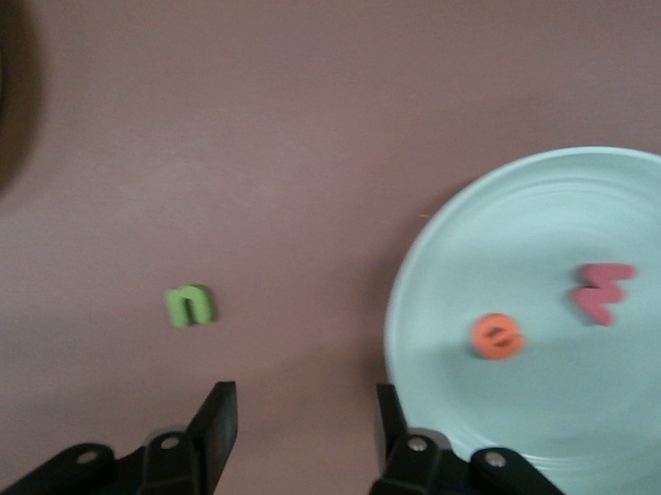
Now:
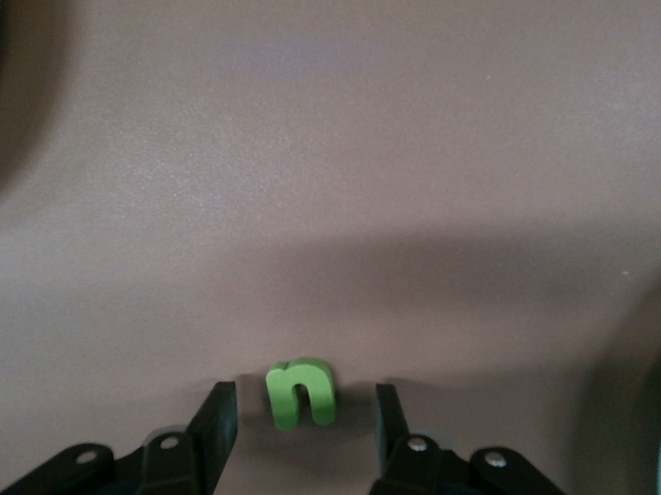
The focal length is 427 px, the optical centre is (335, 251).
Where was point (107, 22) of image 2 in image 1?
[63, 84]
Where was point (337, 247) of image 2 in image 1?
[207, 215]
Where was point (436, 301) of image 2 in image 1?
[269, 245]
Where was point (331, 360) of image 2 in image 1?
[208, 285]
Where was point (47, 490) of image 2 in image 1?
on the gripper
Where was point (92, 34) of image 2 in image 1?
[55, 91]
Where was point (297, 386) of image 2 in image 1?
[187, 302]
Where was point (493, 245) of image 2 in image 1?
[301, 209]
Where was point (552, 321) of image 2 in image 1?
[341, 254]
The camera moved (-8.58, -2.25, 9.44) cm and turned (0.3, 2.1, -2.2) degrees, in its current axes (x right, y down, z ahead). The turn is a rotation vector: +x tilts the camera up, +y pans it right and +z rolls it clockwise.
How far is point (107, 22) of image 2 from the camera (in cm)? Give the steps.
Match in image 1: (63, 84)
Lens distortion: small
Corrected for the turn = (63, 84) rotated by (-0.3, -2.1, 2.2) degrees = (48, 72)
Disparity in x = 48 − 107 = -59 px
Pixels from centre = 48 − 335 = -287 px
Depth = (focal length × move right − pixels from centre × move ahead) / disparity = (427 × (-8.58) − (-287) × 9.44) / (-59) = (-3663.66 − (-2709.28)) / (-59) = -954.38 / (-59) = 16.2 cm
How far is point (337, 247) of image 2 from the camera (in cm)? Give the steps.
Match in image 1: (207, 215)
Lens distortion: small
Corrected for the turn = (207, 215) rotated by (-0.3, -2.1, 2.2) degrees = (191, 212)
Disparity in x = 191 − 337 = -146 px
Pixels from centre = 191 − 335 = -144 px
Depth = (focal length × move right − pixels from centre × move ahead) / disparity = (427 × (-8.58) − (-144) × 9.44) / (-146) = (-3663.66 − (-1359.36)) / (-146) = -2304.3 / (-146) = 15.8 cm
